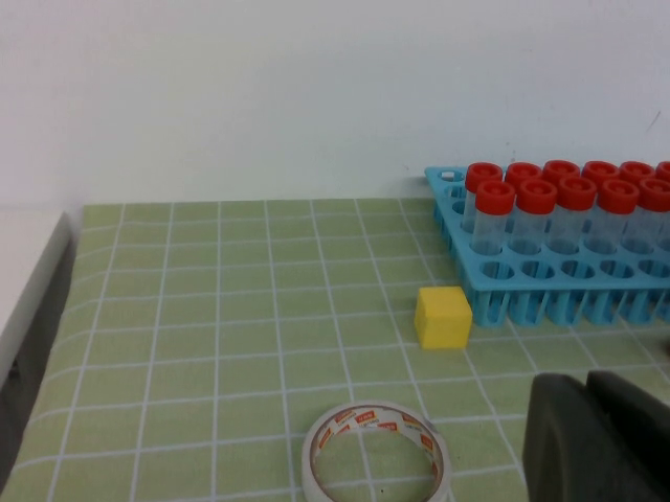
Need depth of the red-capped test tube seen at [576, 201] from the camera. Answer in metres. 0.49 metres
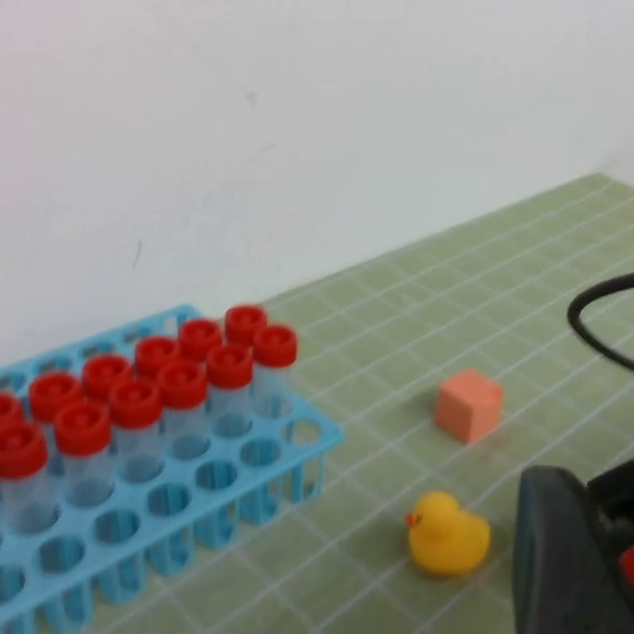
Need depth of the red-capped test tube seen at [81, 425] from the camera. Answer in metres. 0.44 metres
